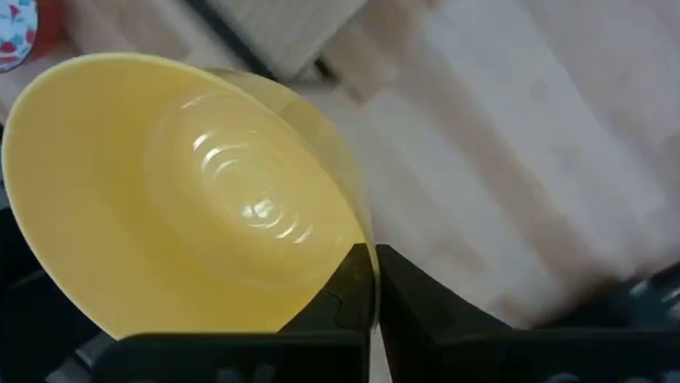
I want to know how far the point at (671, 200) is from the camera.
311 mm.
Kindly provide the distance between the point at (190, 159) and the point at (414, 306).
111 mm.
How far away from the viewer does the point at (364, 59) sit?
322 mm.
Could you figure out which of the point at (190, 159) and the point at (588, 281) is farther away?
The point at (588, 281).
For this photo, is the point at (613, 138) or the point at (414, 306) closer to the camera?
The point at (414, 306).
